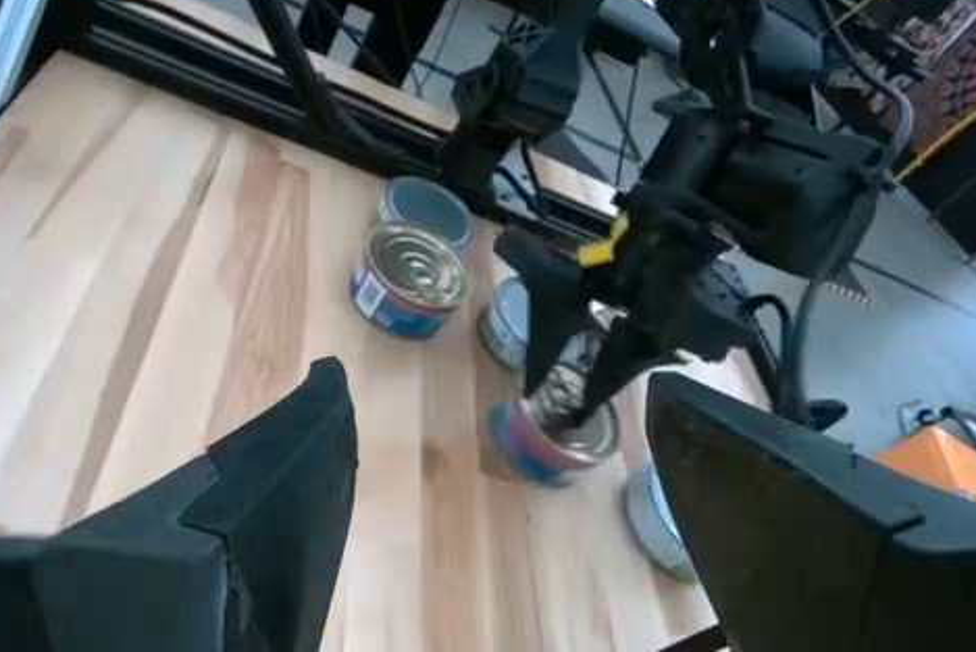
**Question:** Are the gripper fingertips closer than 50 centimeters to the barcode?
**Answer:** Yes

